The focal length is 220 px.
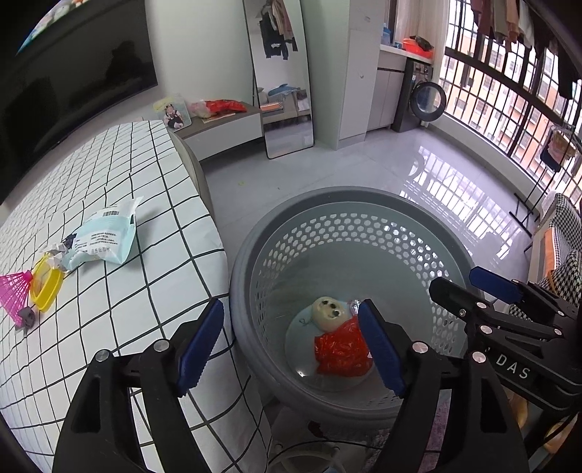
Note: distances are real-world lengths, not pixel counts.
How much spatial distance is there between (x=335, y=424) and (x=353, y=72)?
5.459 ft

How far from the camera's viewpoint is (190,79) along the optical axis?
0.99 metres

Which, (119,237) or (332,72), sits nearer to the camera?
(119,237)

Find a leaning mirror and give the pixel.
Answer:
(284, 90)

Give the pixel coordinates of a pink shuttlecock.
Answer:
(15, 294)

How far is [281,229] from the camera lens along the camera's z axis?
9.83 inches

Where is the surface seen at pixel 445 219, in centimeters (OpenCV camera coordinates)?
(100.4, -15.4, 120.7)

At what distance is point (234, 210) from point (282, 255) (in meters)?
1.00

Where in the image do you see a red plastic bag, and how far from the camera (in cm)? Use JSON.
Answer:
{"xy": [342, 349], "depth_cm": 31.7}

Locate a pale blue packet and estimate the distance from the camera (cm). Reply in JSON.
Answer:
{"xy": [105, 240], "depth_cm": 14.6}

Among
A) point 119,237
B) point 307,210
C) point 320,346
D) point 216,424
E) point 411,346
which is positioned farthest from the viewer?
point 320,346

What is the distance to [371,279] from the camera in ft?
1.17

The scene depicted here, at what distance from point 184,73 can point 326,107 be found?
1.01 meters

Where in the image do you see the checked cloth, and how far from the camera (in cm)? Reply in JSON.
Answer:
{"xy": [108, 327], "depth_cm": 12.9}

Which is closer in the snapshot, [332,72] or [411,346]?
[411,346]

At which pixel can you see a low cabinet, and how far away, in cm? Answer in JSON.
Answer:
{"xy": [226, 127], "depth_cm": 118.0}

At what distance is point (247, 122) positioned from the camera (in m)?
1.23

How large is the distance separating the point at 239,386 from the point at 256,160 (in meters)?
1.55

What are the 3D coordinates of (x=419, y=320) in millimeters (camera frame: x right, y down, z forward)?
(182, 110, 269)

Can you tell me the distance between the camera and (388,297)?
1.117ft

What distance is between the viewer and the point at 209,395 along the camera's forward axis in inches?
4.37

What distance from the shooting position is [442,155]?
1.73m

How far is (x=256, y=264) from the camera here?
0.22 m
